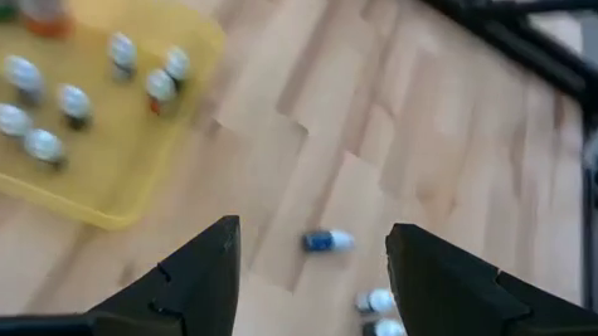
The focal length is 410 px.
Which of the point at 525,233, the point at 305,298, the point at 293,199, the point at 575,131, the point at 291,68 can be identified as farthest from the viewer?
the point at 575,131

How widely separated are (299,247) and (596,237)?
15.77 inches

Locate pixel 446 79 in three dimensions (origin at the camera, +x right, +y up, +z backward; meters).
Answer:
(0.186, 0.112, -0.523)

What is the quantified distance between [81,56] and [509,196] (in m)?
0.478

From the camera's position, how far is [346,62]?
0.469 meters

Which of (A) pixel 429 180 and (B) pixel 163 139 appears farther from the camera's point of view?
(A) pixel 429 180

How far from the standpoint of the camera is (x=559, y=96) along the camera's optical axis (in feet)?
1.988

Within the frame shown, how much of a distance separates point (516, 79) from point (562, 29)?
0.560ft

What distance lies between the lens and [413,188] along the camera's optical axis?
1.435 ft

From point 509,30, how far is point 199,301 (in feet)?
2.121

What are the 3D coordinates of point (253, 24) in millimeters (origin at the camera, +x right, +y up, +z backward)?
(-49, 155, -437)

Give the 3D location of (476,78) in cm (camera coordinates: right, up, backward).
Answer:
(23.5, 11.9, -54.8)

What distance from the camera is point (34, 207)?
0.293 meters

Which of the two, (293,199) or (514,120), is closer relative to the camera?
(293,199)

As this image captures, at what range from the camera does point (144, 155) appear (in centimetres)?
33.9

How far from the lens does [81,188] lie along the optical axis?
310 millimetres

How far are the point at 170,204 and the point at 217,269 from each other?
0.273 meters

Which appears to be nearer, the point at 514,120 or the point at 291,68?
the point at 291,68

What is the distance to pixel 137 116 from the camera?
0.349 m

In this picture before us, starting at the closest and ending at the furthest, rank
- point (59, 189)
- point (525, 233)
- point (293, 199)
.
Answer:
point (59, 189) → point (293, 199) → point (525, 233)

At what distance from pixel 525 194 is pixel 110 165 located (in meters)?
0.461

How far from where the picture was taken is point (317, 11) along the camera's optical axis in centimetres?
48.1

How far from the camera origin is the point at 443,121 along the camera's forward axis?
49.2cm
